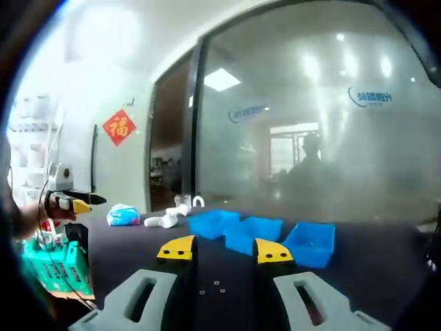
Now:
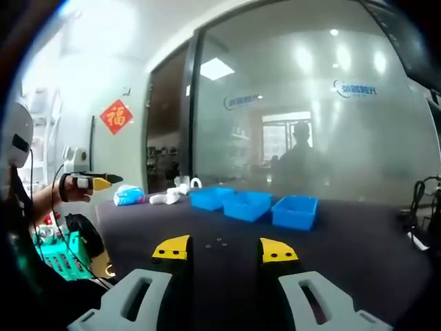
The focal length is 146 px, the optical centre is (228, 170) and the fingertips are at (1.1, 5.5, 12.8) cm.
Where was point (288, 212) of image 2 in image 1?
[304, 249]
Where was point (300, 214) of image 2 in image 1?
[317, 251]
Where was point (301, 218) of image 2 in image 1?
[319, 255]
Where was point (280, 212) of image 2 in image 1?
[292, 246]
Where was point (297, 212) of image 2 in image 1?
[314, 249]
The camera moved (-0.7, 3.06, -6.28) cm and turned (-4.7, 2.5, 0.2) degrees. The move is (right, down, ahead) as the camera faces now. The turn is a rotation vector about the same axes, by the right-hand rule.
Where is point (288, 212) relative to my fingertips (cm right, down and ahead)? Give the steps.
In image 1: (304, 249)
Lens distortion: too large to triangulate
Estimated depth ~ 34.3 cm
Right of the camera ~ 15.4 cm
Down from the camera ~ 11.0 cm
From the fingertips = (right, down, depth) - fingertips = (15.4, 11.0, 34.3) - (1.1, 5.5, 12.8) = (14.3, 5.5, 21.5) cm
Would the fingertips close on that exact spot? no
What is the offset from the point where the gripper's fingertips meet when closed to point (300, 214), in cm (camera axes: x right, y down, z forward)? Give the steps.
In image 1: (317, 251)
Lens distortion: too large to triangulate
Estimated depth ~ 32.4 cm
Right of the camera ~ 18.0 cm
Down from the camera ~ 11.2 cm
From the fingertips = (right, down, depth) - fingertips = (18.0, 11.2, 32.4) - (1.1, 5.5, 12.8) = (16.9, 5.7, 19.6) cm
Would the fingertips close on that exact spot? no
